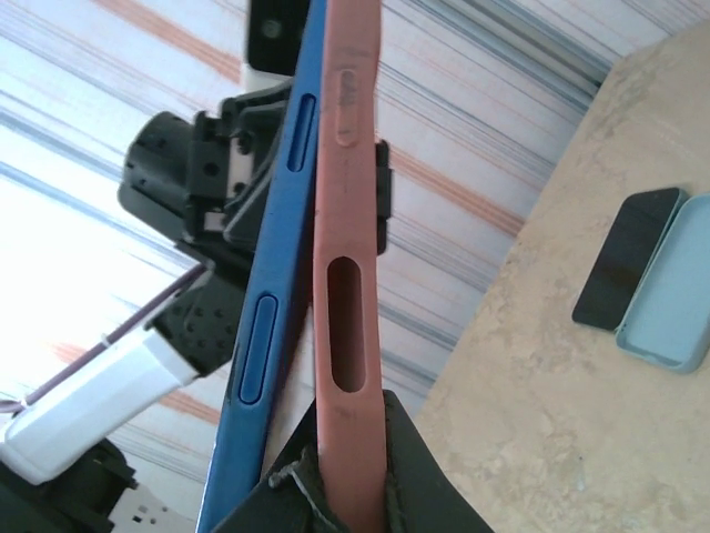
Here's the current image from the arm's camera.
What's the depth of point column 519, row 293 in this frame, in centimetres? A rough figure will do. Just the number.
58
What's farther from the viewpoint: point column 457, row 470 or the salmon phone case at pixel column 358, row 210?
point column 457, row 470
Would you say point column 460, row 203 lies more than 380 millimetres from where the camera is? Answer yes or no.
yes
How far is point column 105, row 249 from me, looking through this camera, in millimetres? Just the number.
687
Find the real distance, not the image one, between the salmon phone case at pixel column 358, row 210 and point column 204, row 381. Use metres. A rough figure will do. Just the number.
0.74
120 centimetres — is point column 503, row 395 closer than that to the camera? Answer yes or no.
yes
